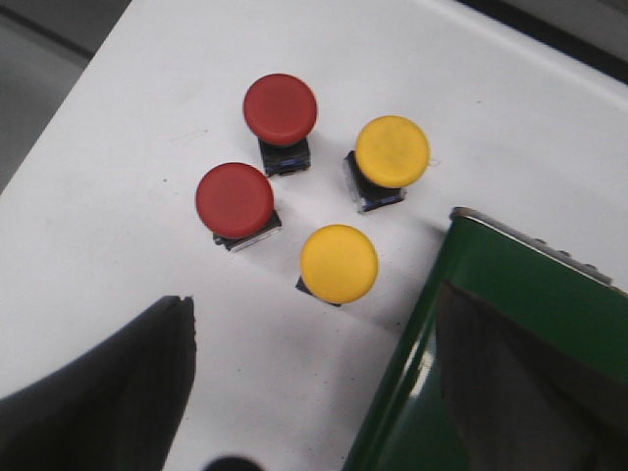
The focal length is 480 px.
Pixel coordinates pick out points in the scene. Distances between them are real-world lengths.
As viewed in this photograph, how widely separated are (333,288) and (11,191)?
0.713 feet

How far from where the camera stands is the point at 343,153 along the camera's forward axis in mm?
318

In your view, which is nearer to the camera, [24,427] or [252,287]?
[24,427]

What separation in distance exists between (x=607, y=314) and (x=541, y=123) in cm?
14.3

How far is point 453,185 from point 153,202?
0.637ft

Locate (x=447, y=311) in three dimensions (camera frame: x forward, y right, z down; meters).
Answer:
(0.117, 0.032, 0.024)

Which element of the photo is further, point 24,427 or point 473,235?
point 473,235

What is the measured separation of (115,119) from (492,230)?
241mm

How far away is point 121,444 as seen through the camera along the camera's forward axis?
8.1 centimetres

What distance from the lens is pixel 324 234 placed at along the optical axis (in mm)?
234

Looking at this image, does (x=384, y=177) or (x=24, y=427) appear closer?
(x=24, y=427)

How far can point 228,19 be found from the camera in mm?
332

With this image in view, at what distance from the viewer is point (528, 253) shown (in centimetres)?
24.0

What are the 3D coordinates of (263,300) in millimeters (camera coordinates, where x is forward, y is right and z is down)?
(298, -32, 54)

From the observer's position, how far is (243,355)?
0.956ft

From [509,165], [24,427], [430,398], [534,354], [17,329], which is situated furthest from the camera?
[509,165]

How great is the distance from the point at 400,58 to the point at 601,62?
0.459 feet

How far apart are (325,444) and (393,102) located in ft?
0.720

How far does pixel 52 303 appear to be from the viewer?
0.292m

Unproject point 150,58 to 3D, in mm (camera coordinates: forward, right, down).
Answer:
(324, -110, -104)

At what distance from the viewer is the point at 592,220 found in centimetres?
31.7

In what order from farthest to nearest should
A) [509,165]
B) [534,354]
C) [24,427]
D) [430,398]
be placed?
[509,165] > [430,398] > [534,354] > [24,427]

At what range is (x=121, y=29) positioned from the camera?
32.7cm
